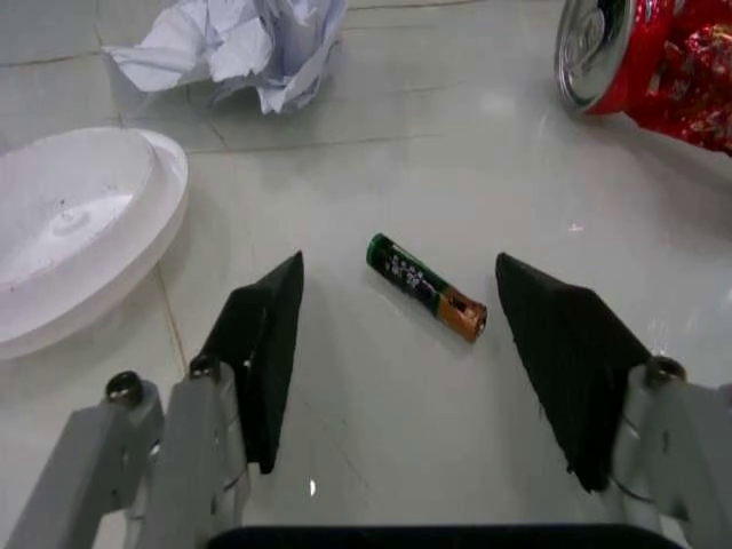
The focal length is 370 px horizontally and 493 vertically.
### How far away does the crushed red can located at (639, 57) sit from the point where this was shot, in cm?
The crushed red can located at (639, 57) sits about 15.3 centimetres away.

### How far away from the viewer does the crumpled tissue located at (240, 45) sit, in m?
Close to 0.169 metres.

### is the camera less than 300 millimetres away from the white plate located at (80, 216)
yes

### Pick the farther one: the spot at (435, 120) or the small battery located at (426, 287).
I'd go with the spot at (435, 120).

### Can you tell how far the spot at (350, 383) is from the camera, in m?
Approximately 0.114 metres.

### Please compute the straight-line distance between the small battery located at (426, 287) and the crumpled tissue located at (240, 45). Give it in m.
Around 0.123 metres, point to point.

